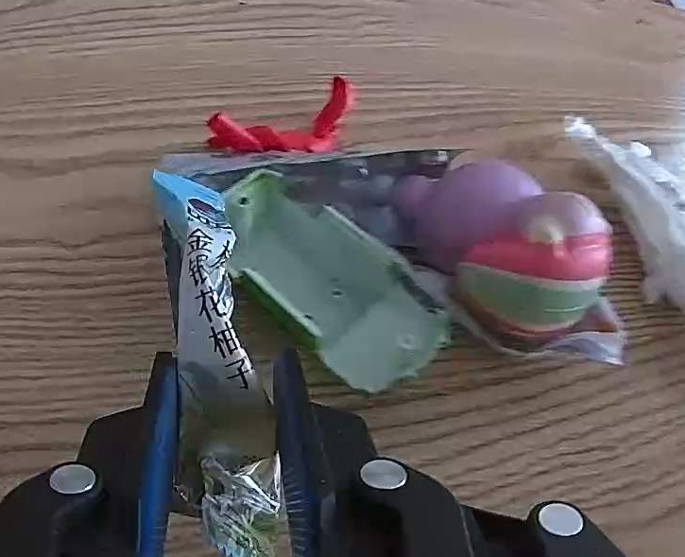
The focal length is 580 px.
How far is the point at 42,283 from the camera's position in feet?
0.573

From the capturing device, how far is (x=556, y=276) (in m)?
0.160

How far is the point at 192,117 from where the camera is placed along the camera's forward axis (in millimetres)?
233

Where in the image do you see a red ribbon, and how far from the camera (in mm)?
(288,142), 212 mm

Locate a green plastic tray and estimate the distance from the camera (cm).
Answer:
[332, 287], 17.5 cm

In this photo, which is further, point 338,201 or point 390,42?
point 390,42

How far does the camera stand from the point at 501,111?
27.6 centimetres

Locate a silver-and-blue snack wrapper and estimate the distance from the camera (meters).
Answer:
(214, 321), 0.116 meters

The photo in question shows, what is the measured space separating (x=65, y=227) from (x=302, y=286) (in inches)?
3.50

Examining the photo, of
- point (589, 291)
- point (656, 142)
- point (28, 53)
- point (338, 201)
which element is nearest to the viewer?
point (589, 291)

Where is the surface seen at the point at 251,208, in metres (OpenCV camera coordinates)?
(-0.028, -0.022, 0.180)

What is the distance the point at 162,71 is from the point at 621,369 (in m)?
0.233

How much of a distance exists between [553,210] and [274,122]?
12.7cm

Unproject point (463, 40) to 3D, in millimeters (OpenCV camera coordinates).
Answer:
(74, -133, 310)

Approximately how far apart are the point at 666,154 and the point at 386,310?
223mm

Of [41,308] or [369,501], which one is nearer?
[369,501]

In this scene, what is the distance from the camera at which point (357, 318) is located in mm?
170

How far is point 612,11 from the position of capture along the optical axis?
1.280 ft

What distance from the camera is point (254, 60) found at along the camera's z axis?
0.263 metres

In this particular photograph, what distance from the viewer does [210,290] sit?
0.119 meters
